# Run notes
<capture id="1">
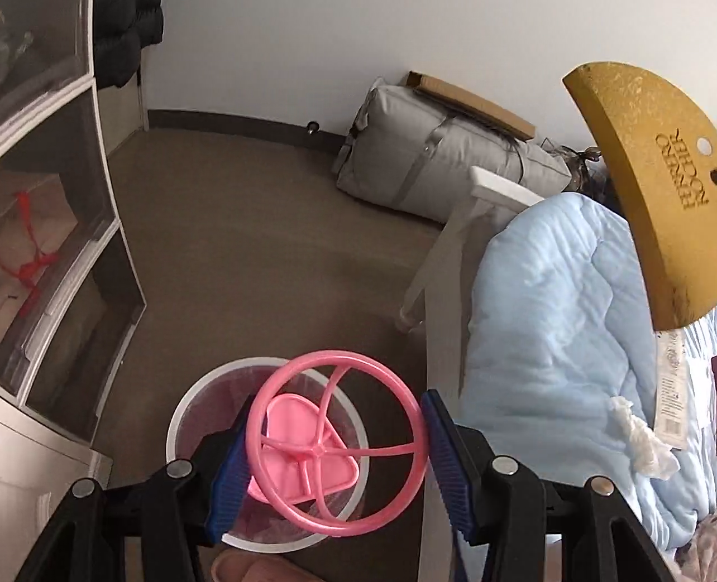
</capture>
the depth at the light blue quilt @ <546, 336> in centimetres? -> 32.6 cm
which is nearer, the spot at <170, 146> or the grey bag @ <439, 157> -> the grey bag @ <439, 157>
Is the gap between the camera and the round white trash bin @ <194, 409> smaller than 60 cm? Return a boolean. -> true
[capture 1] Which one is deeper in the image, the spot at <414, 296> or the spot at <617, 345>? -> the spot at <414, 296>
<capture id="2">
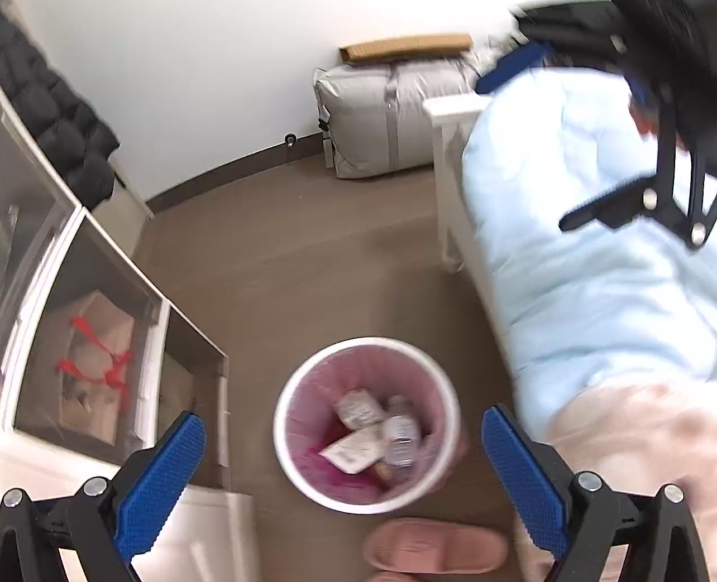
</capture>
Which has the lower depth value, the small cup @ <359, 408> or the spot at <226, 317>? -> the small cup @ <359, 408>
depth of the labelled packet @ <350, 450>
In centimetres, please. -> 52.4 cm
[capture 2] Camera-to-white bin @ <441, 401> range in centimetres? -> 45.5 cm
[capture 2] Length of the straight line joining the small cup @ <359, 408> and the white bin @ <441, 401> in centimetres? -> 18.5 cm
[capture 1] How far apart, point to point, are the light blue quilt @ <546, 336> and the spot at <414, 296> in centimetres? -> 44.8 cm
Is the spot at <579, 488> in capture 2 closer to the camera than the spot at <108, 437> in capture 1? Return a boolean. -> true
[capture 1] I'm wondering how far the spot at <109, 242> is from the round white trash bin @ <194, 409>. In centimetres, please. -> 38.5 cm
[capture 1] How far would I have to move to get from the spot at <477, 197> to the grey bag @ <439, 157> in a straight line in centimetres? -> 43.2 cm
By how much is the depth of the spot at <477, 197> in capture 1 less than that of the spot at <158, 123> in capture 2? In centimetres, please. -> 52.6 cm
